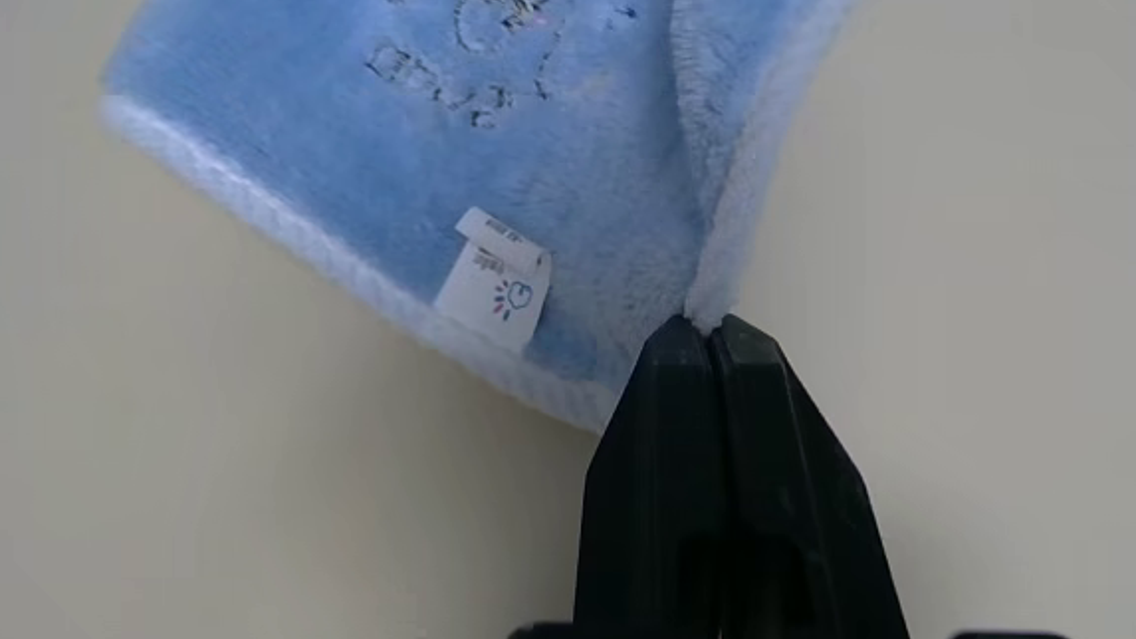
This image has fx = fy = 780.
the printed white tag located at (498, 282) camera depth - 15 centimeters
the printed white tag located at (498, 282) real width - 2 centimeters
